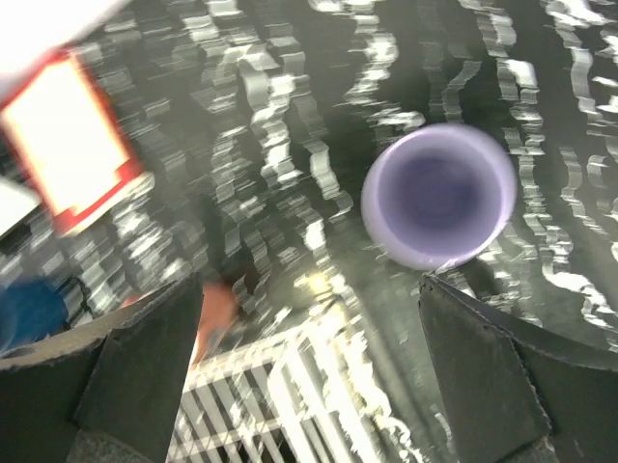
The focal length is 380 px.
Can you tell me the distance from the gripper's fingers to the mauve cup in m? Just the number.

0.158

